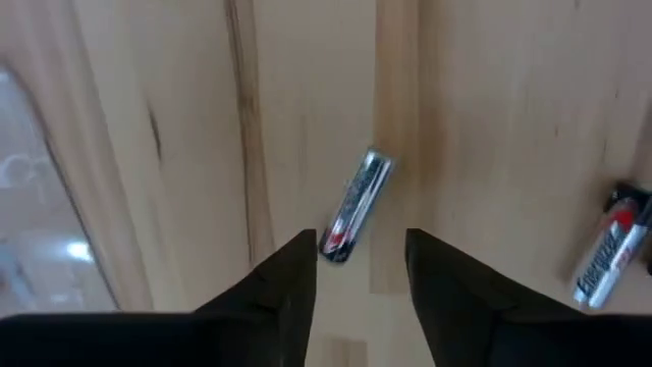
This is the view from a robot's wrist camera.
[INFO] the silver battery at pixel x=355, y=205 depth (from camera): 133 mm.
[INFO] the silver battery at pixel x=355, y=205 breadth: 12 mm.
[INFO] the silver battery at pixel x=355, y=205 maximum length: 51 mm.
